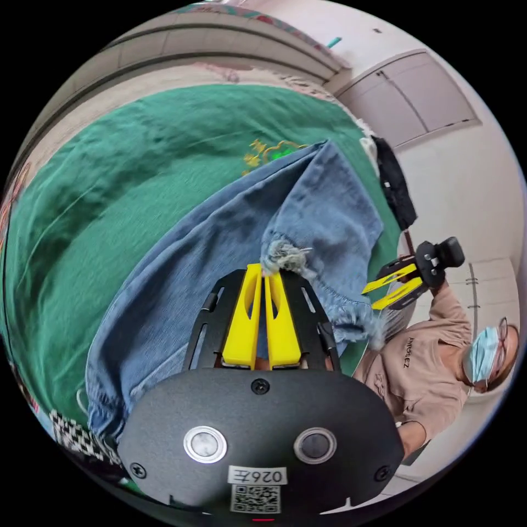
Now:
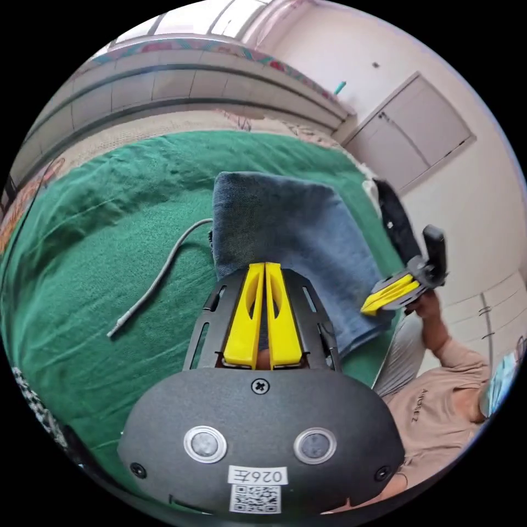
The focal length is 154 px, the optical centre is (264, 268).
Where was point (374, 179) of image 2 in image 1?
[372, 136]
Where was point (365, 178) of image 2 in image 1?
[363, 134]
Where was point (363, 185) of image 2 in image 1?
[361, 141]
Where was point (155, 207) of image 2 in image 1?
[143, 185]
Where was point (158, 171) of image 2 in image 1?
[139, 142]
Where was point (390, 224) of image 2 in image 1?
[387, 183]
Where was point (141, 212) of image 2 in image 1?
[128, 194]
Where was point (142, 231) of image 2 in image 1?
[135, 217]
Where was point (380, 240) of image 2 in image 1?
[377, 200]
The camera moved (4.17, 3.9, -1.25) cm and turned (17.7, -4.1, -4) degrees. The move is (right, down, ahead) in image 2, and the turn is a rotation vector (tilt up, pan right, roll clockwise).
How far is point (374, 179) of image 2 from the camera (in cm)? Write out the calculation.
In image 1: (372, 136)
Lens distortion: too large to triangulate
Estimated depth ≈ 79.5 cm
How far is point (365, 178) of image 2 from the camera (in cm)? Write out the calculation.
In image 1: (363, 134)
Lens distortion: too large to triangulate
Estimated depth ≈ 92.7 cm
